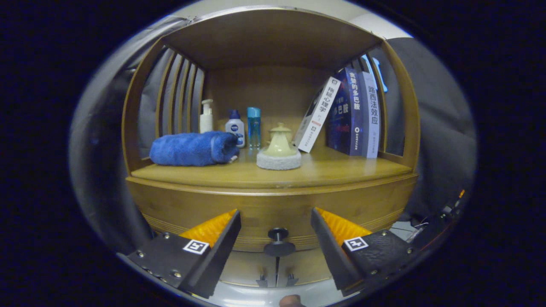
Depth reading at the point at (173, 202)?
14.6 cm

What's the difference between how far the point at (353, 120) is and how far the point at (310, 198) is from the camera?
13.5 cm

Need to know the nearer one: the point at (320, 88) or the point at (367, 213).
The point at (367, 213)

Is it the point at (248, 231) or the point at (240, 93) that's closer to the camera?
The point at (248, 231)

